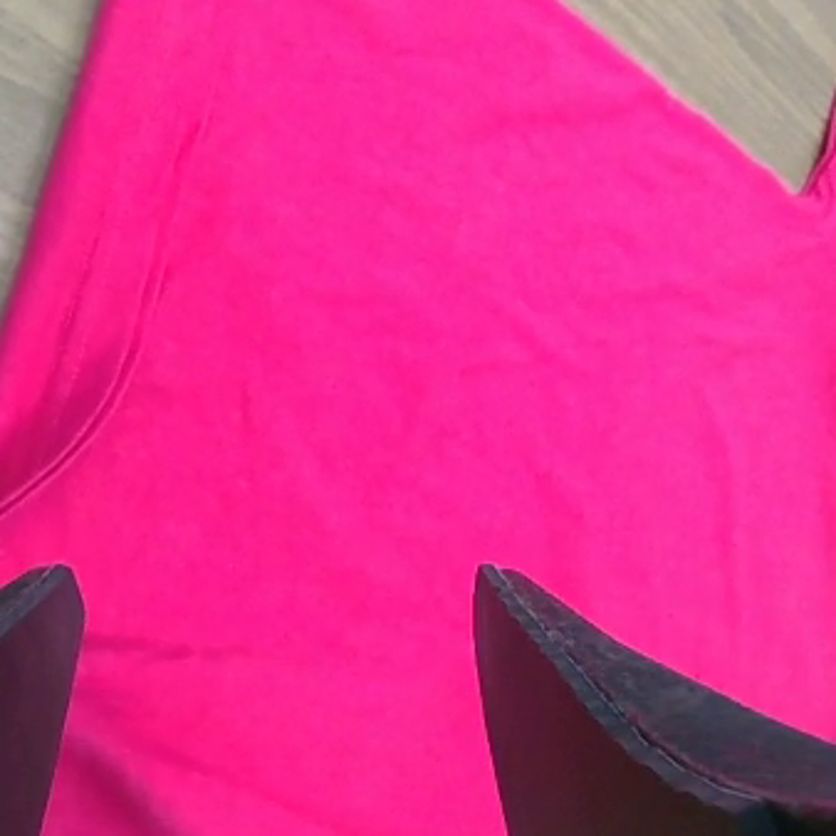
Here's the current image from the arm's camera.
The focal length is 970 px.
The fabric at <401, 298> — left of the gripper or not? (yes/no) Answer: no
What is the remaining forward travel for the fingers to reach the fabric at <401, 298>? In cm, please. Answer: 20.1
